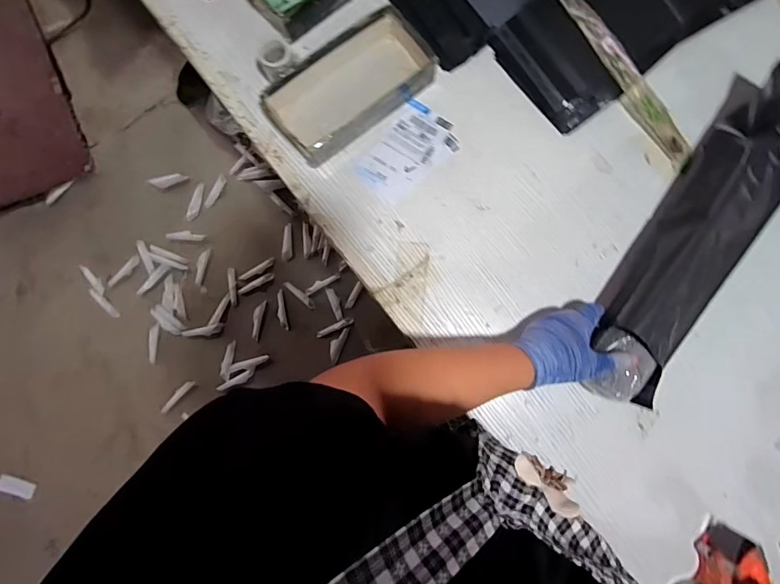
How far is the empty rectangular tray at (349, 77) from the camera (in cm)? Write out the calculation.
Endpoints: (282, 135), (417, 36)
Physical size ≈ 22.4 cm
Size in the image = √((417 - 282)² + (135 - 36)²) = 167 px
Focal length ≈ 420 px
Depth = focal length × physical size / size in the image = 420 × 22.4 / 167 = 56.3 cm
